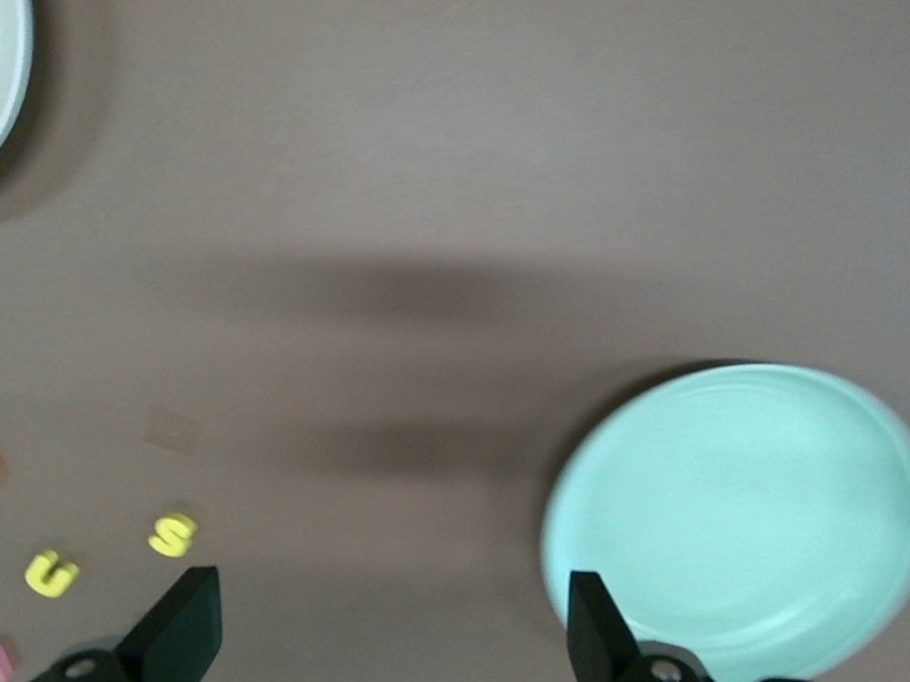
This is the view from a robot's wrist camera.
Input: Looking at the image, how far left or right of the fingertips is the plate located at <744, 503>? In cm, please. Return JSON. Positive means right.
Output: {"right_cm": 18.2}
